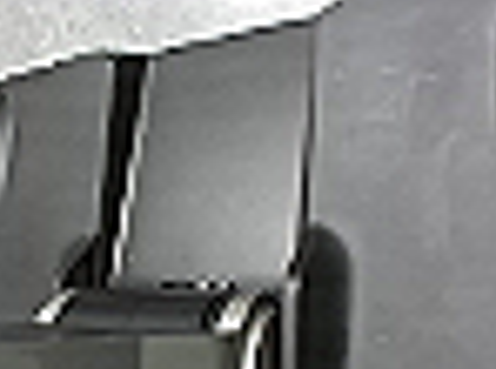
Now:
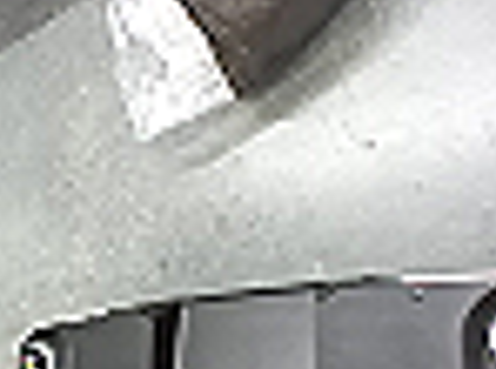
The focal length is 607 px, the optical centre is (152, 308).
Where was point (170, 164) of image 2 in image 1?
out of view
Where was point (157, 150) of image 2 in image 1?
out of view
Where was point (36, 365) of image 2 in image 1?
out of view
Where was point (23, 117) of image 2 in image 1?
out of view
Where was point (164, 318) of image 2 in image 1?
[129, 60]
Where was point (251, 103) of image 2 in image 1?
out of view
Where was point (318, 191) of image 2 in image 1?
out of view
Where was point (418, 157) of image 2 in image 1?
out of view
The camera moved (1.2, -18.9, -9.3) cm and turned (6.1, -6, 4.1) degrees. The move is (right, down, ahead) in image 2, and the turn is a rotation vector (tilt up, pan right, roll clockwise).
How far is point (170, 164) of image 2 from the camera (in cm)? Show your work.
Match in image 1: out of view, so can't triangulate
Depth by eye ≈ 100.6 cm
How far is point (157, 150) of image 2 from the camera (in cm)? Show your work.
Match in image 1: out of view, so can't triangulate
Depth by eye ≈ 102.4 cm
